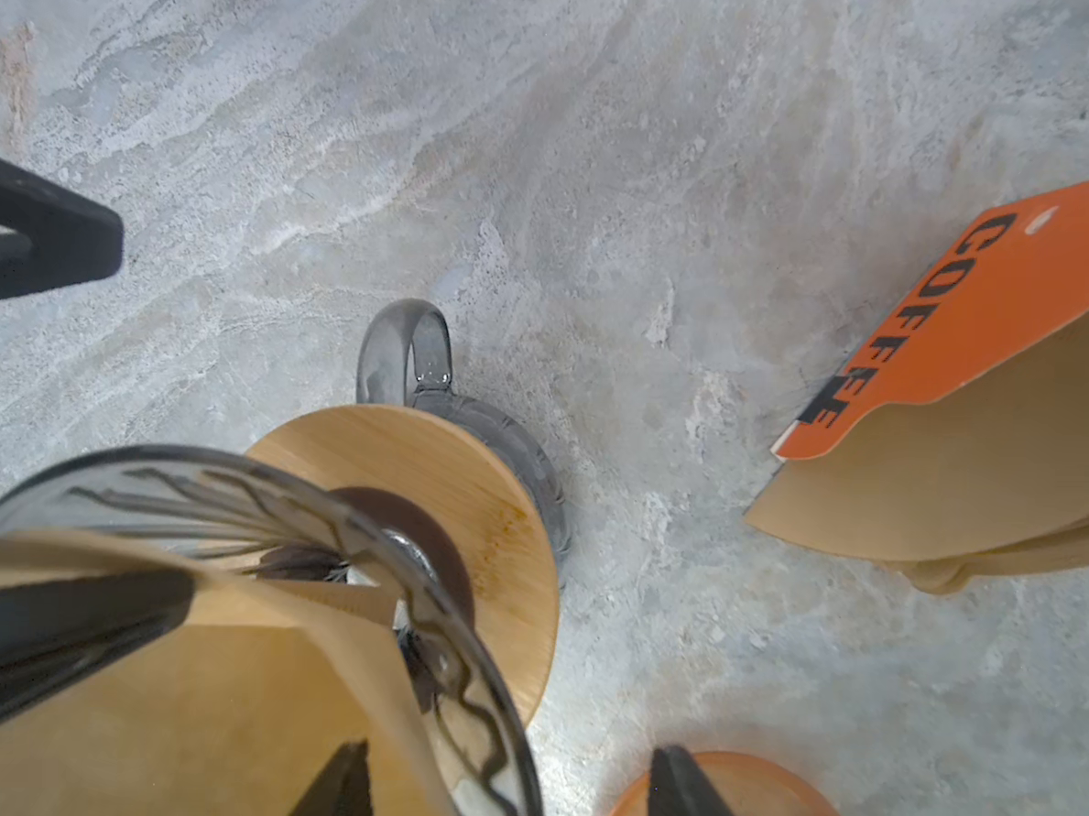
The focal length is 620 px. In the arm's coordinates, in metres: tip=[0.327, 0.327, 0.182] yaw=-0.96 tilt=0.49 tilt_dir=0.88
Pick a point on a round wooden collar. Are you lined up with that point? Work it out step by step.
Round wooden collar: at (495, 546)
Where the gripper would land: (538, 646)
Offset right in the picture ≈ -0.011 m
Offset up in the picture ≈ 0.023 m
Picture right, in the arm's axes = (cos(yaw), sin(yaw)) = (cos(-0.96), sin(-0.96)) = (0.574, -0.819)
Picture up, in the arm's axes = (-sin(yaw), cos(yaw)) = (0.819, 0.574)
Move = offset right × picture right + offset up × picture up = -0.011 × (0.574, -0.819) + 0.023 × (0.819, 0.574) = (0.013, 0.022) m
Goal = tip + move = (0.327, 0.327) + (0.013, 0.022) = (0.340, 0.349) m
Length of the move = √(0.013² + 0.022²) = 0.026 m
Lined up (within 0.02 m)? 0.026 ≥ 0.02, so no
